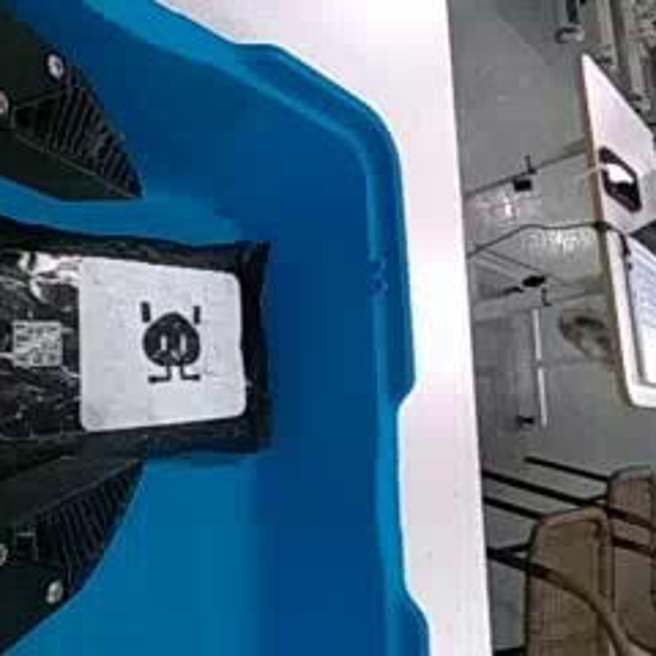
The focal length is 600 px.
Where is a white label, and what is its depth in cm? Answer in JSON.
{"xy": [162, 362], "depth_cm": 20.2}
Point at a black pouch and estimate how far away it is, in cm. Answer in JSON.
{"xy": [75, 343], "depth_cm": 18.1}
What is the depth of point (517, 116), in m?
2.54
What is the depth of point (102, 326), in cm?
18.8
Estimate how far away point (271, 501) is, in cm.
25.8
